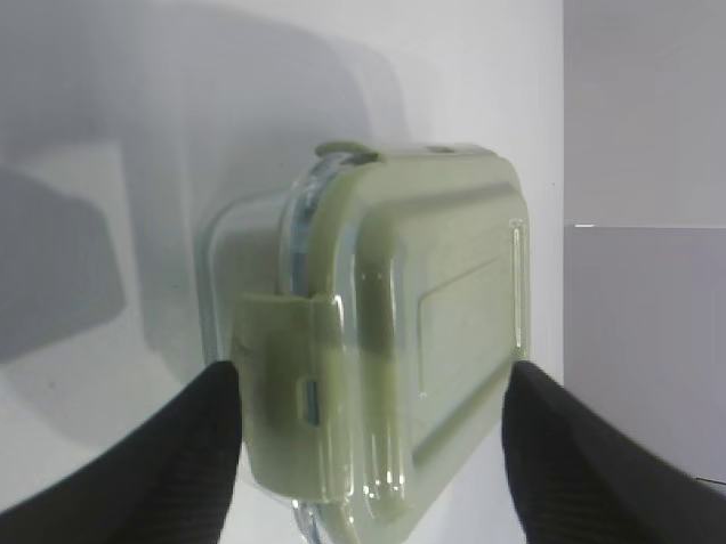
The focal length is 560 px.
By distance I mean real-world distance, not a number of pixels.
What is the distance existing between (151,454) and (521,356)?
167mm

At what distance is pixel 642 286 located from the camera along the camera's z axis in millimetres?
865

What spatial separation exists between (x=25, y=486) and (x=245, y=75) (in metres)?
0.123

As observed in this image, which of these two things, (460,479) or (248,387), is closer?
(248,387)

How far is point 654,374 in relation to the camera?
85.5cm

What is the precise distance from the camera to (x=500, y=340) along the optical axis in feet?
0.658

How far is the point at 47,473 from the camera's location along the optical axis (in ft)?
0.422

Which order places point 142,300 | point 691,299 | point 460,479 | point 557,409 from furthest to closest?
point 691,299
point 460,479
point 142,300
point 557,409

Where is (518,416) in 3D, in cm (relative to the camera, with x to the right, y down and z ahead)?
(2.9, 2.7, 10.8)

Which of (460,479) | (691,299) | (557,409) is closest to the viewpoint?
(557,409)

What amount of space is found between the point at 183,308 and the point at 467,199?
88mm

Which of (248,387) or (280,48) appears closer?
(248,387)

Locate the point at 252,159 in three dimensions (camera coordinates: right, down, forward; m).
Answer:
(-0.035, -0.036, 0.177)

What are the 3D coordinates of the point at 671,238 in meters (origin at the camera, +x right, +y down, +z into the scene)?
(0.458, -0.050, 0.840)

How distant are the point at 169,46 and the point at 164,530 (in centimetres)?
12.1

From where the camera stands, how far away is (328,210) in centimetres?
12.0

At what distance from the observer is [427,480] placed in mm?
150

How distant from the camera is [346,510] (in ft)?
0.415

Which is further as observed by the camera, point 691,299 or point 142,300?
point 691,299

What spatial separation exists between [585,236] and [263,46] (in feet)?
2.743

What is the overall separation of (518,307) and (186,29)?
0.491ft

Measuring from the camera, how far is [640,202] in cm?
82.6

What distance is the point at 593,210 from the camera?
87.0 centimetres
